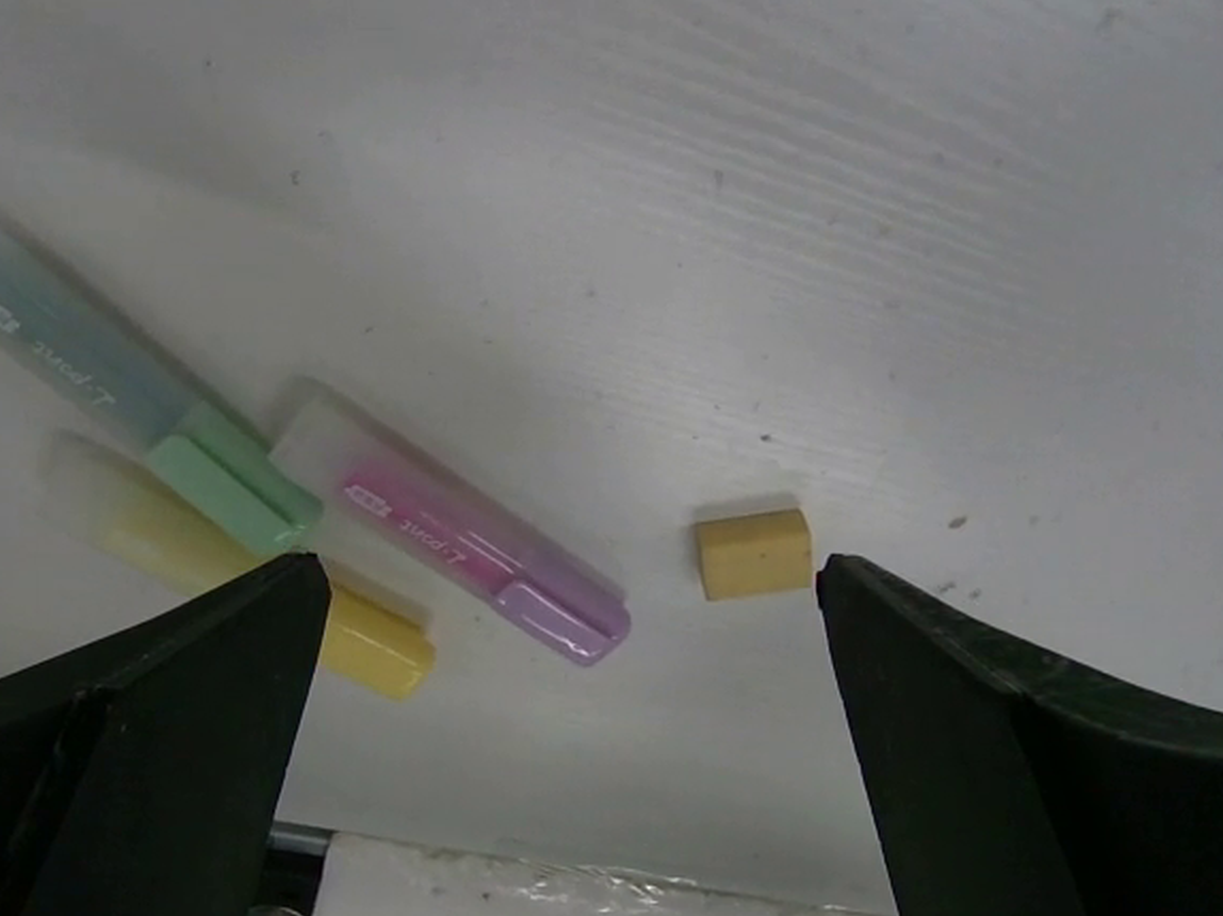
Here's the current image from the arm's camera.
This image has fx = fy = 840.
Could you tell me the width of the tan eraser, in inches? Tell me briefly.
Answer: The real-world width of the tan eraser is close to 1.3 inches.
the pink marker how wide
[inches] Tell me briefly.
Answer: The estimated width of the pink marker is 0.9 inches.
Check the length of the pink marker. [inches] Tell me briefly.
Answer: The span of the pink marker along its longest direction is 4.4 inches.
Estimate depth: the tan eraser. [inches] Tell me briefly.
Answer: From where the picture was taken, the tan eraser is about 9.7 inches away.
